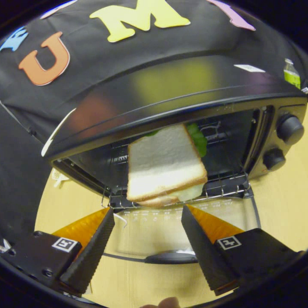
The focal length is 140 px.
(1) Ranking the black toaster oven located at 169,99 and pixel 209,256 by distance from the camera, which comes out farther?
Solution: black toaster oven located at 169,99
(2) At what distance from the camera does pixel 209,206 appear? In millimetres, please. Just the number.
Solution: 214
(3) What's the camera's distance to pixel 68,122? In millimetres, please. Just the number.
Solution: 193
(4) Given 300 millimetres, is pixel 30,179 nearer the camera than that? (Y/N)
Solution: N
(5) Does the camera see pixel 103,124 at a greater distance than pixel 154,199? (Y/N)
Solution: N
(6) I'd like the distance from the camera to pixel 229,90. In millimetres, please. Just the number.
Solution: 96
